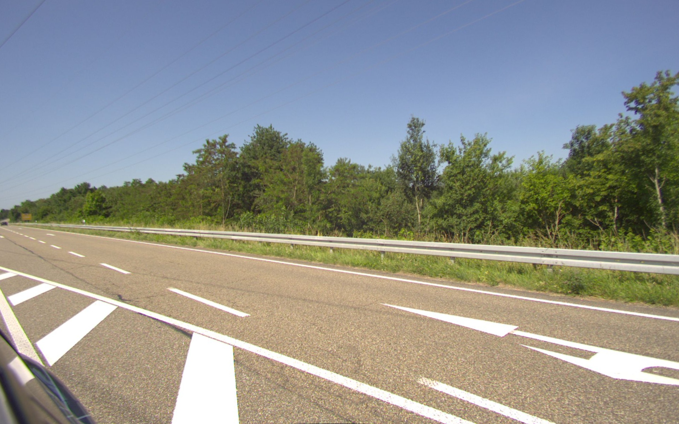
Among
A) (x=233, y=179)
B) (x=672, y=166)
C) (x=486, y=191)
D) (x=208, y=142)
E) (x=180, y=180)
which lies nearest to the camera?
(x=672, y=166)

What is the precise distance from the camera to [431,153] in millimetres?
15931

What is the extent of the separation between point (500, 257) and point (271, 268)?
5990 millimetres

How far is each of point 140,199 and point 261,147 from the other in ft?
69.1

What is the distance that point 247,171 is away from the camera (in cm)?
3717

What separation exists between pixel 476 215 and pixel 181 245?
14228 millimetres

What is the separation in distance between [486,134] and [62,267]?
1730 cm

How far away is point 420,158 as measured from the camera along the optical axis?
15043 mm

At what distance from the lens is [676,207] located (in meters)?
10.5

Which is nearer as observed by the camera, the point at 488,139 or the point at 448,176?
the point at 488,139

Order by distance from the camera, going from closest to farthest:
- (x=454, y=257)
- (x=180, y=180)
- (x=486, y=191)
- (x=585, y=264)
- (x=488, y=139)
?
(x=585, y=264) < (x=454, y=257) < (x=486, y=191) < (x=488, y=139) < (x=180, y=180)

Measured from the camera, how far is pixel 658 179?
11846 mm

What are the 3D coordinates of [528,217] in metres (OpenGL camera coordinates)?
(8.90, -0.31, -16.13)

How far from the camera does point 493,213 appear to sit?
1525 centimetres

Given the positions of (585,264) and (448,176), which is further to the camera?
(448,176)

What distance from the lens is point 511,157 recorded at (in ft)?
53.5

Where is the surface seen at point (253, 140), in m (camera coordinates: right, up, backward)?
(-8.80, 7.54, -38.57)

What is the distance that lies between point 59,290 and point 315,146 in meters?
36.3

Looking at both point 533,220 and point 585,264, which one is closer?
point 585,264

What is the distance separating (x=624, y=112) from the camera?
10694 millimetres

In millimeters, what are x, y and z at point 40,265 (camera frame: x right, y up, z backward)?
(-9742, -1767, -11684)

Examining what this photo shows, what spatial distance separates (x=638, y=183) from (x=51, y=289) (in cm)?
1746

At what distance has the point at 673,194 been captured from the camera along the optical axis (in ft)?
36.3
